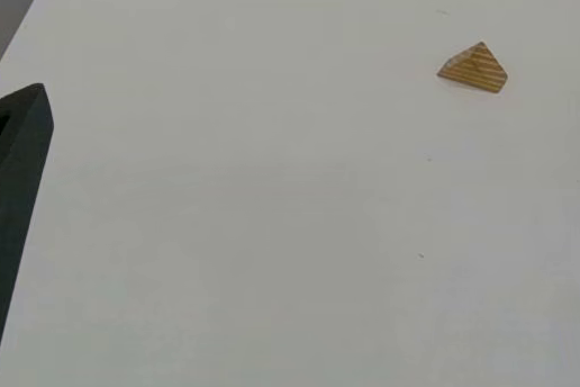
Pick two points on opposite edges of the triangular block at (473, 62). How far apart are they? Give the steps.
Physical size ≈ 4.1 cm
Opposite edges: (452, 56), (504, 72)
Apparent size = √((504 - 452)² + (72 - 56)²) = 54 px
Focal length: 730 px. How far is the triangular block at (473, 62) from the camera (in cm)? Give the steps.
Depth = focal length × physical size / apparent size = 730 × 4.1 / 54 = 55.4 cm
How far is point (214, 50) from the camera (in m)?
0.581
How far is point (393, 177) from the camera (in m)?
0.465
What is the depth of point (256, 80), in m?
0.547
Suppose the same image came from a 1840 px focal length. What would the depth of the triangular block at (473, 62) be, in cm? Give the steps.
Depth = focal length × physical size / apparent size = 1840 × 4.1 / 54 = 139.7 cm
